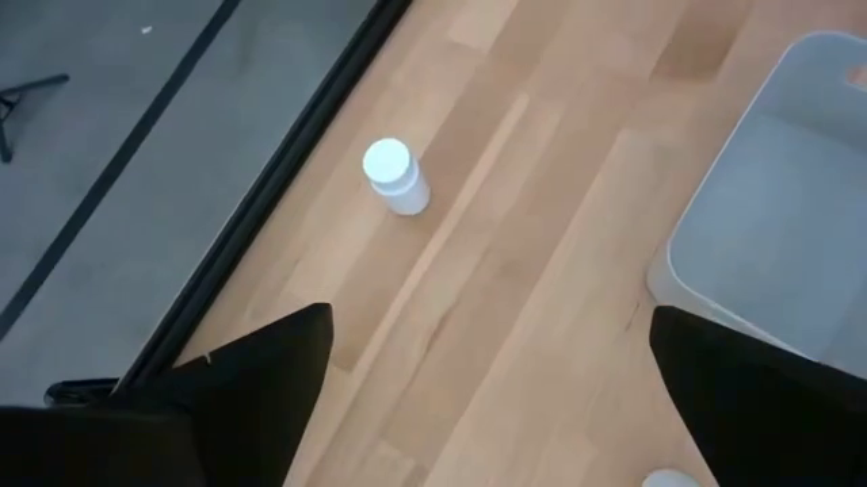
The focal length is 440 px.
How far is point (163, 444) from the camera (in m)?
0.06
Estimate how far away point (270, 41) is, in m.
1.61
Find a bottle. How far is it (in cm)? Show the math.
Pixel: (393, 169)
Edge pixels: (374, 188), (419, 166)
Apparent size = √((419 - 374)² + (188 - 166)²) = 50 px
True size ≈ 3.8 cm
Depth = focal length · true size / apparent size = 440 · 3.8 / 50 = 33.4 cm
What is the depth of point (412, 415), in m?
0.34
